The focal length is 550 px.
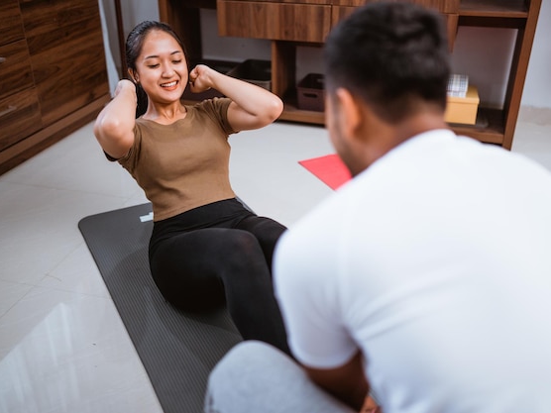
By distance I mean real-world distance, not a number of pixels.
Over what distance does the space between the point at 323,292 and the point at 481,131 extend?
2397 millimetres

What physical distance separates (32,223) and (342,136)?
180 cm

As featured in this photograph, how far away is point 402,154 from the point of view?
690 millimetres

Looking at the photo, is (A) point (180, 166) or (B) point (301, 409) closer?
(B) point (301, 409)

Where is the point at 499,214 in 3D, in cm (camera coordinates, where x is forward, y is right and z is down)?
(66, 27, 1)

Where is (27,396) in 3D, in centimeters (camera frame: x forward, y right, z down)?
(141, -63, 48)

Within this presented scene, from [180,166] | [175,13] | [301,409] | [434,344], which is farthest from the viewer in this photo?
[175,13]

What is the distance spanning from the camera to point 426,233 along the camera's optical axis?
0.63 m

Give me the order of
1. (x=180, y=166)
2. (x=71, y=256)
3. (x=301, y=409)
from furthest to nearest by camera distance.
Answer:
(x=71, y=256)
(x=180, y=166)
(x=301, y=409)

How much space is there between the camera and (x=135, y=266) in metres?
1.89

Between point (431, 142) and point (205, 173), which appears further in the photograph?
point (205, 173)

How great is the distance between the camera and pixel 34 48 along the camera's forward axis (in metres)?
2.72

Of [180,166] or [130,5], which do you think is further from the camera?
[130,5]

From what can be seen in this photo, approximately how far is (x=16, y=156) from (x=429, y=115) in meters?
2.45

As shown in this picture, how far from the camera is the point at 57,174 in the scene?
262 cm

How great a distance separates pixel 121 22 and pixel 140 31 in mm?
1982

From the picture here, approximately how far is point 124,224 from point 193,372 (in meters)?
0.90

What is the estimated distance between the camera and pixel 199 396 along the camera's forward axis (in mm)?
1357

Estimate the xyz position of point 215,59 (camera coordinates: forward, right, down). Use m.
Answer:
(3.60, -0.39, -0.96)

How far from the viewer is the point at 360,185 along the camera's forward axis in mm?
670

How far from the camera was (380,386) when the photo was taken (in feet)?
2.35

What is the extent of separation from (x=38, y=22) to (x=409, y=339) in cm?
269

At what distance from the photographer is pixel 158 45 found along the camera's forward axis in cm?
157
